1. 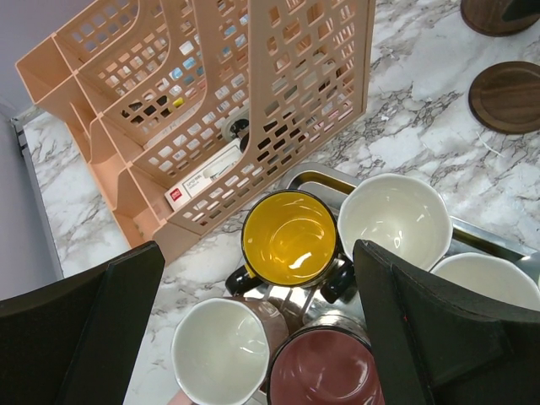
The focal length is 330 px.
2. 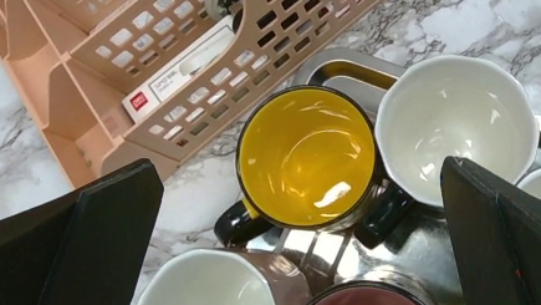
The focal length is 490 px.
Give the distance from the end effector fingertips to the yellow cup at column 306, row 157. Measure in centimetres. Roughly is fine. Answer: Roughly 23 centimetres.
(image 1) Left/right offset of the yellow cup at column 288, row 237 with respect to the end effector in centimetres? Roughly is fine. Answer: Right 3 centimetres.
